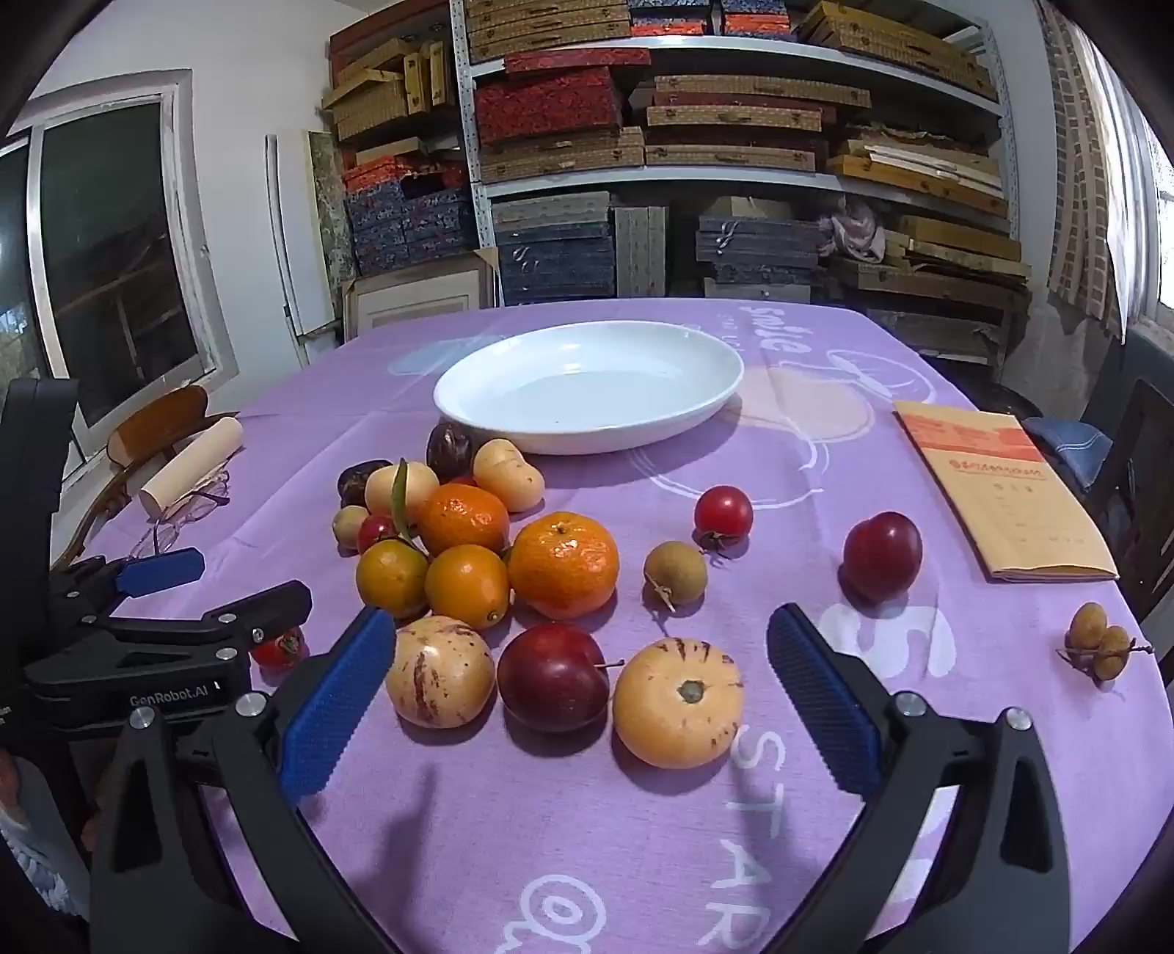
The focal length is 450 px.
Q1. is the tomato at column 723, row 514 thinner than 0.5 inches across
(yes/no)
A1. No

Q2. depth of the white oval plate at column 593, row 385
Reply in plain English.
A2. 15.8 inches from the camera.

